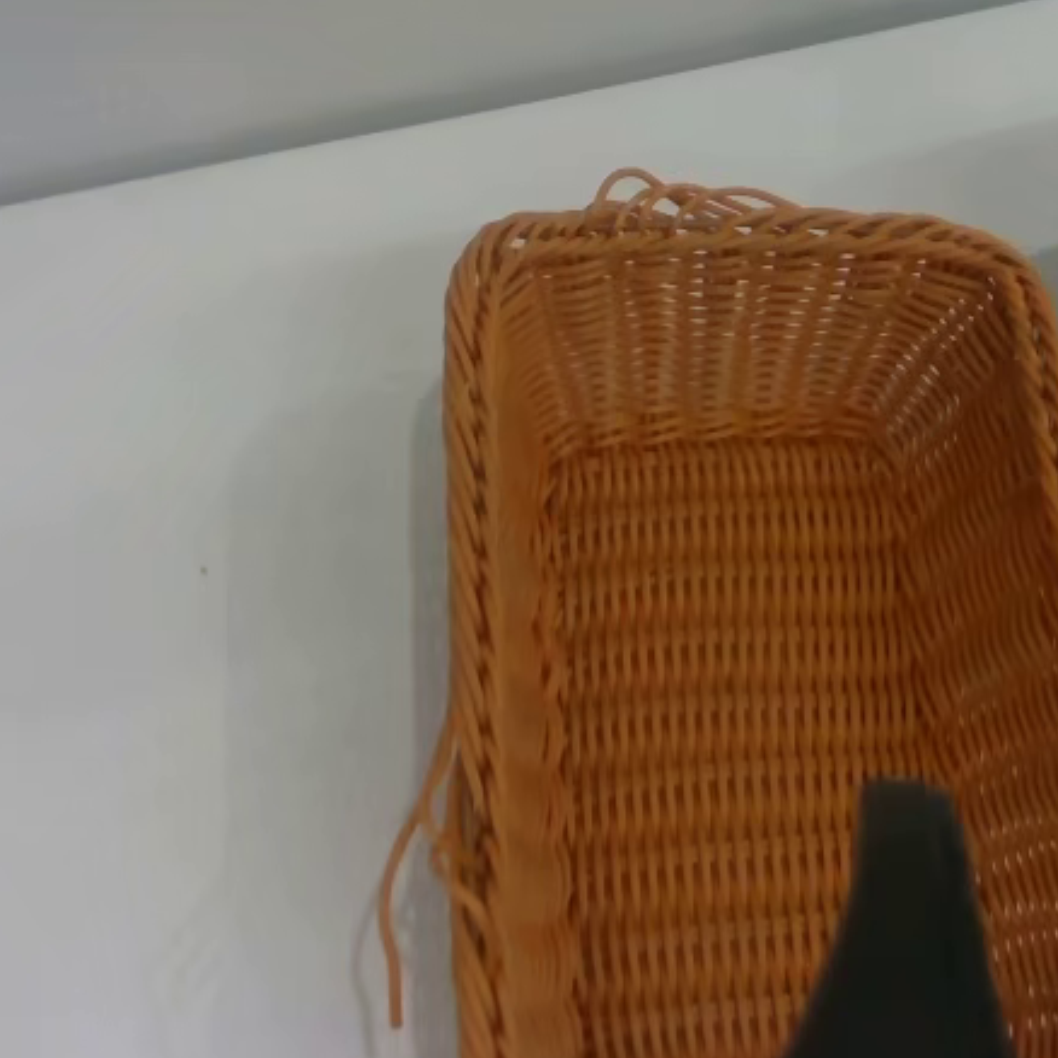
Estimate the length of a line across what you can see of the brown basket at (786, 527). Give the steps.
Real size ≈ 23.4 cm
Edges: (812, 211), (812, 981)
Size in the image = 981 - 211 = 770 px
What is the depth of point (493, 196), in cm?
55.9
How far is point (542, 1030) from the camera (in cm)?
38.4
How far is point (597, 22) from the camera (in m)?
0.589
